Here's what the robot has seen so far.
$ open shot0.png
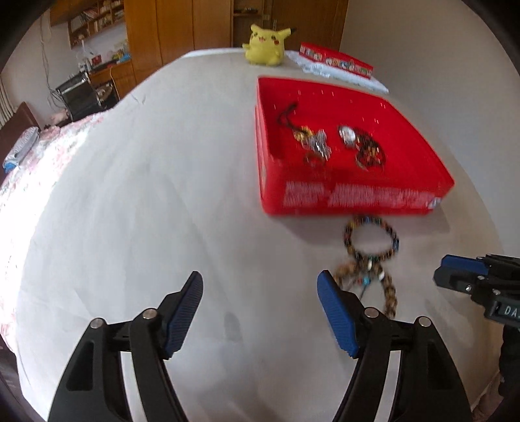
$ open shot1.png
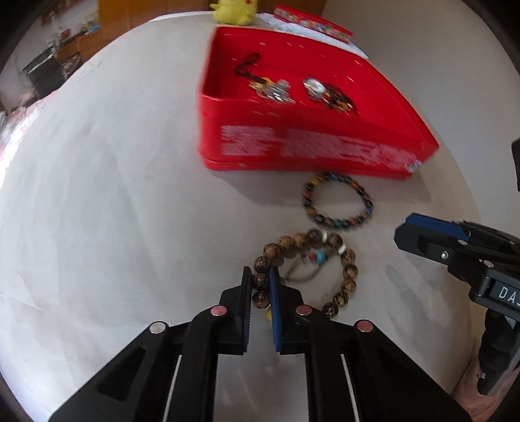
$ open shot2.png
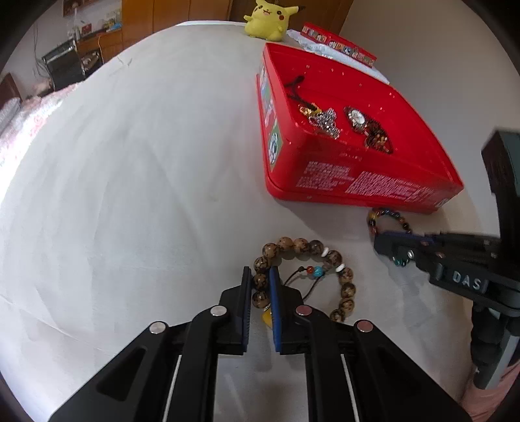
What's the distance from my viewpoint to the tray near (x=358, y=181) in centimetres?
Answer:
13.8 centimeters
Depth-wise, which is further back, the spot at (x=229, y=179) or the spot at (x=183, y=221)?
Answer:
the spot at (x=229, y=179)
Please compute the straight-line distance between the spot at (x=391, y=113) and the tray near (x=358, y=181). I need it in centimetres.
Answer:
26.9 centimeters
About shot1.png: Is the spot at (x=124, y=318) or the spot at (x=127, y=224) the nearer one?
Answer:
the spot at (x=124, y=318)
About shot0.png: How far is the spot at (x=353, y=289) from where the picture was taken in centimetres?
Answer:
15.7 centimeters
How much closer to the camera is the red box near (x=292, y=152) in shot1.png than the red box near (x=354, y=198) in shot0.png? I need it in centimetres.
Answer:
3.1 centimeters
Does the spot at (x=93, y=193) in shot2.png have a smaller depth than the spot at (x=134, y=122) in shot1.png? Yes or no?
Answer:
yes
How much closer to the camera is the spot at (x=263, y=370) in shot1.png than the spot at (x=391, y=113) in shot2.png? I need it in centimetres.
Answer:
16.6 centimeters
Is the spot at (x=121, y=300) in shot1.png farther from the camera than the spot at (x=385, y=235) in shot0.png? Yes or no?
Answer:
no
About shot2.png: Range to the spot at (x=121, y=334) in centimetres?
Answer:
8.8 centimeters
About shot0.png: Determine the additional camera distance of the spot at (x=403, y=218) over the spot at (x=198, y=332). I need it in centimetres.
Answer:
7.4 centimeters
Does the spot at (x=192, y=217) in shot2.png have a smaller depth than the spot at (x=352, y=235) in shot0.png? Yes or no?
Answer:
yes
